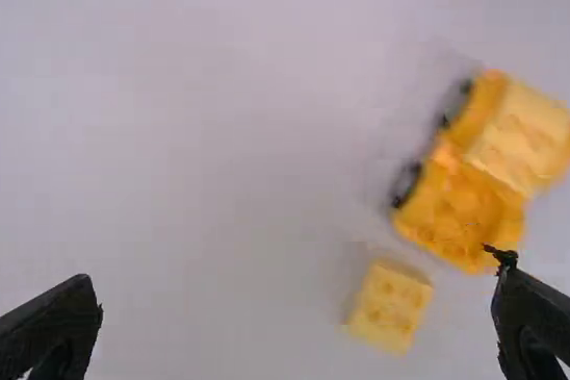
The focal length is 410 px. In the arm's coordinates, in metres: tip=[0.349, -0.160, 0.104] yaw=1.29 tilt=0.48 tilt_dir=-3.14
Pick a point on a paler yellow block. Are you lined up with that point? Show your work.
Paler yellow block: pixel (523, 138)
Going straight down, the gripper lands at: (329, 207)
Offset right in the picture ≈ 0.088 m
Offset up in the picture ≈ 0.037 m
Picture right, in the arm's axes = (cos(yaw), sin(yaw)) = (cos(1.29), sin(1.29)) = (0.277, 0.961)
Picture up, in the arm's axes = (-sin(yaw), cos(yaw)) = (-0.961, 0.277)
Move = offset right × picture right + offset up × picture up = 0.088 × (0.277, 0.961) + 0.037 × (-0.961, 0.277) = (-0.011, 0.095) m
Target = tip + move = (0.349, -0.160) + (-0.011, 0.095) = (0.338, -0.065) m
Length of the move = √((-0.011)² + 0.095²) = 0.096 m
Lined up (within 0.02 m)? 0.096 ≥ 0.02, so no
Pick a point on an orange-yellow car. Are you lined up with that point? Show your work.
Orange-yellow car: pixel (461, 208)
Going straight down, the gripper lands at: (329, 207)
Offset right in the picture ≈ 0.066 m
Offset up in the picture ≈ 0.003 m
Picture right, in the arm's axes = (cos(yaw), sin(yaw)) = (cos(1.29), sin(1.29)) = (0.277, 0.961)
Picture up, in the arm's axes = (-sin(yaw), cos(yaw)) = (-0.961, 0.277)
Move = offset right × picture right + offset up × picture up = 0.066 × (0.277, 0.961) + 0.003 × (-0.961, 0.277) = (0.015, 0.064) m
Target = tip + move = (0.349, -0.160) + (0.015, 0.064) = (0.364, -0.096) m
Length of the move = √(0.015² + 0.064²) = 0.066 m
Lined up (within 0.02 m)? 0.066 ≥ 0.02, so no
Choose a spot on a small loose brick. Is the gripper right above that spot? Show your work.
Small loose brick: pixel (391, 307)
Going straight down, the gripper lands at: (329, 207)
Offset right in the picture ≈ 0.033 m
Offset up in the picture ≈ -0.049 m
Picture right, in the arm's axes = (cos(yaw), sin(yaw)) = (cos(1.29), sin(1.29)) = (0.277, 0.961)
Picture up, in the arm's axes = (-sin(yaw), cos(yaw)) = (-0.961, 0.277)
Move = offset right × picture right + offset up × picture up = 0.033 × (0.277, 0.961) + (-0.049) × (-0.961, 0.277) = (0.056, 0.018) m
Target = tip + move = (0.349, -0.160) + (0.056, 0.018) = (0.405, -0.142) m
Length of the move = √(0.056² + 0.018²) = 0.059 m
Lined up (within 0.02 m)? 0.059 ≥ 0.02, so no
